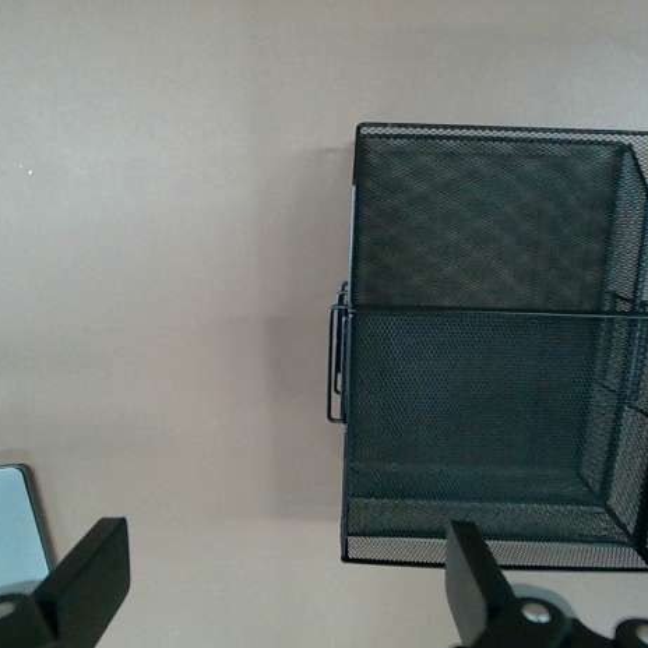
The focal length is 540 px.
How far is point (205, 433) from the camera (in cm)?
55.9
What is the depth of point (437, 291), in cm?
51.9
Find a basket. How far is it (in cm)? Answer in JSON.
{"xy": [559, 412], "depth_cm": 53.5}
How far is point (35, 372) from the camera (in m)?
0.55
